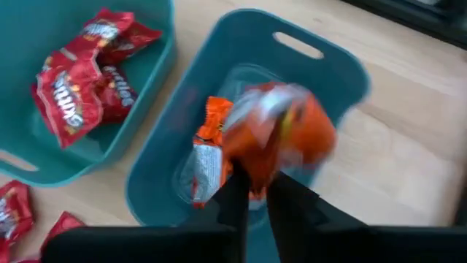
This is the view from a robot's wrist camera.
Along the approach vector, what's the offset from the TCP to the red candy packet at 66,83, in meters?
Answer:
0.12 m along the approach axis.
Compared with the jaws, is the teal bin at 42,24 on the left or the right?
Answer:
Left, that's it.
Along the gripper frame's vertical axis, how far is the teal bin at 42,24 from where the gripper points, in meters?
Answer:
Move 0.07 m up.
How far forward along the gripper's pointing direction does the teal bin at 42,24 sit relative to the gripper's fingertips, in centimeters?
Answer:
Roughly 17 cm.
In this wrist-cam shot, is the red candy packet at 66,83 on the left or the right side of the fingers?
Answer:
I'm going with left.
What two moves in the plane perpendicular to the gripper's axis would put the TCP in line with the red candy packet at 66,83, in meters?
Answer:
Go 0.16 m left and 0.02 m up.
